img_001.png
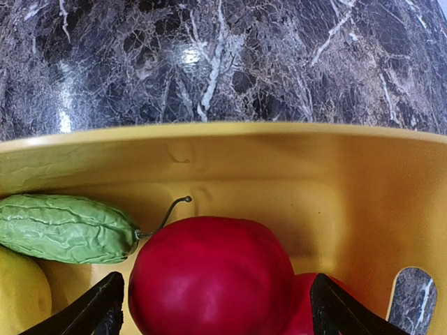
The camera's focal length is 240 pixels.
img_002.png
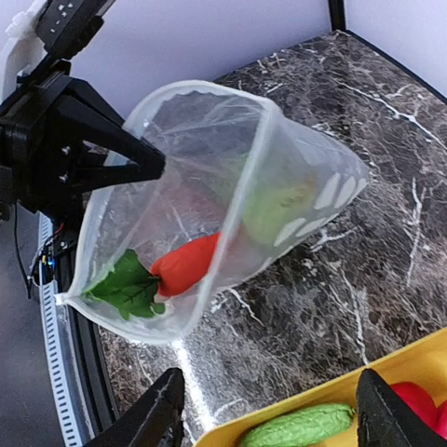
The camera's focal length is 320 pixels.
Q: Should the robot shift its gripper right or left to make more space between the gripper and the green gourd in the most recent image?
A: left
